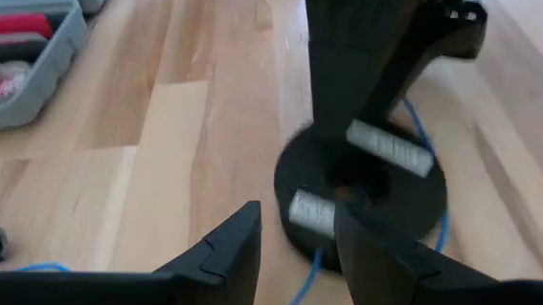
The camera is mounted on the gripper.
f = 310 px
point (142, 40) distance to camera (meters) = 0.248
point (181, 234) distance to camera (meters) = 0.153
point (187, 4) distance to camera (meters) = 0.274
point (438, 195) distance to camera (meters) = 0.141
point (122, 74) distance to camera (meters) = 0.227
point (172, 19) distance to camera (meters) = 0.262
